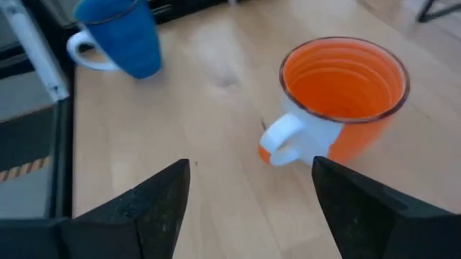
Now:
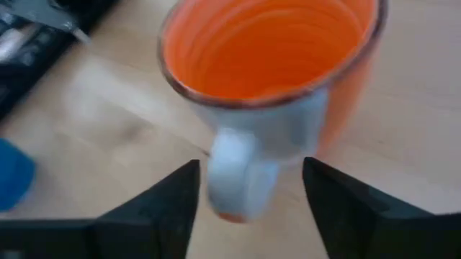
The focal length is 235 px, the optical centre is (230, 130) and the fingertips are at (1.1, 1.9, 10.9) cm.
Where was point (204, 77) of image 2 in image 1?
[296, 83]
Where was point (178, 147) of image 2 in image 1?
[250, 112]
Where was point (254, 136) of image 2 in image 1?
[302, 126]
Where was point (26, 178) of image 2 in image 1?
[156, 67]
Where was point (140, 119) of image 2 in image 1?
[236, 78]
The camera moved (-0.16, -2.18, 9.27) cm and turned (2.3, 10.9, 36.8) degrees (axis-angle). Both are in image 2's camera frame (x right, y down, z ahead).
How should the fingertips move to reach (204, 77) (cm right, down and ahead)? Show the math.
Match in image 1: (296, 83)
Lens distortion: small, but there's too little parallax to triangulate reliably
Depth ≈ 13.0 cm
Right of the camera = (x - centre x) · depth / focal length = (204 - 230) · 13.0 / 235 = -1.4 cm
Down from the camera = (y - centre y) · depth / focal length = (77 - 130) · 13.0 / 235 = -2.9 cm
From the fingertips = (right, down, depth) - fingertips = (-1.4, -2.9, 13.0) - (1.1, 1.9, 10.9) = (-2.5, -4.8, 2.1) cm
Between the fingers? no
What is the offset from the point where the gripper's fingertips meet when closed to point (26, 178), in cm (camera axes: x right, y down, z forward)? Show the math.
Match in image 1: (156, 67)
Lens distortion: small
With the camera's turn undone = (156, 67) rotated by (-2.3, -10.9, -36.8) degrees = (84, 147)
Shift in x = 84 - 26 = 58 px
Pixels from centre = 84 - 230 = -146 px
Depth = (focal length · move right - pixels from centre · move ahead) / shift = (235 · (-0.16) - (-146) · 9.27) / 58 = (-37.6 - (-1353.42)) / 58 = 1315.82 / 58 = 22.7 cm
Right of the camera ≈ -20.0 cm
Down from the camera ≈ 4.7 cm
From the fingertips = (right, down, depth) - fingertips = (-20.0, 4.7, 22.7) - (1.1, 1.9, 10.9) = (-21.1, 2.8, 11.8) cm
Between the fingers? no
